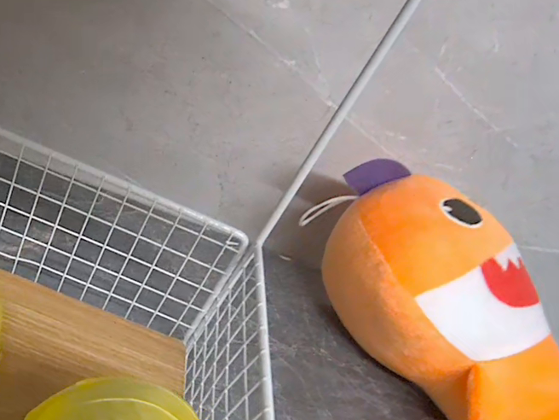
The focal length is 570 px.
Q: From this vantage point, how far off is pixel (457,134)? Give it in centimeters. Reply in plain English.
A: It's 48.8cm away.
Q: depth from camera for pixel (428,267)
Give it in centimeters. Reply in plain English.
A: About 36.9cm.
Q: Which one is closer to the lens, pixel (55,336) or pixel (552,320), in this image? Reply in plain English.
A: Pixel (55,336) is the nearer one.
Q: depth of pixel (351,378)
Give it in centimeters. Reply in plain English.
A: Roughly 39.0cm.
